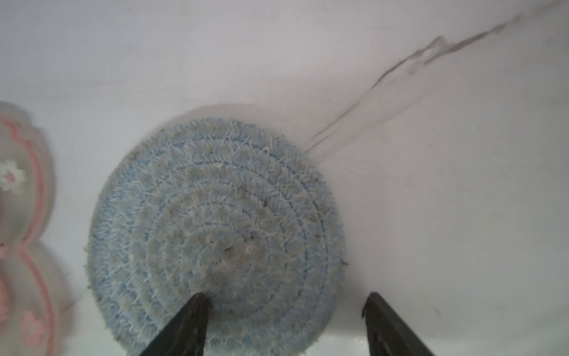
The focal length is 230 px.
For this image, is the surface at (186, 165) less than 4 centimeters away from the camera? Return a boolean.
false
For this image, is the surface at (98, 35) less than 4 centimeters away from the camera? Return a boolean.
false
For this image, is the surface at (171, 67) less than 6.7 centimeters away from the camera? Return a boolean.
false
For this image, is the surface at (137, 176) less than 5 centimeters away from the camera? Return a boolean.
false
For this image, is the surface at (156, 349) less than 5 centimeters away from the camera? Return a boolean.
false
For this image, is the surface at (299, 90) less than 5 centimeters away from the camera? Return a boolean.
false
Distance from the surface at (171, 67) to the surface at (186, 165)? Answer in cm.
3.9
